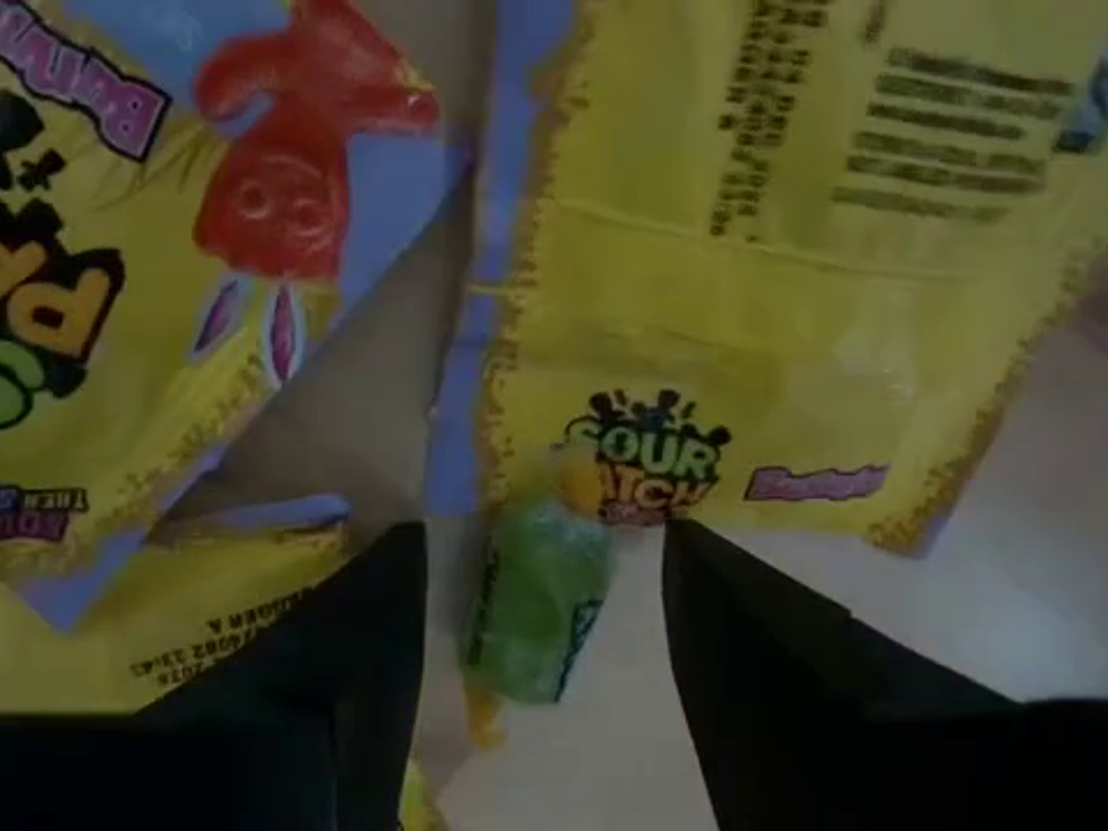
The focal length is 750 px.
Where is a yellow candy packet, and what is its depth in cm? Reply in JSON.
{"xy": [815, 185], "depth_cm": 8.3}
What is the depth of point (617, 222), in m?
0.09
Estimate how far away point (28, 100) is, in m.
0.07
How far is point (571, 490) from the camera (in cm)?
9.9
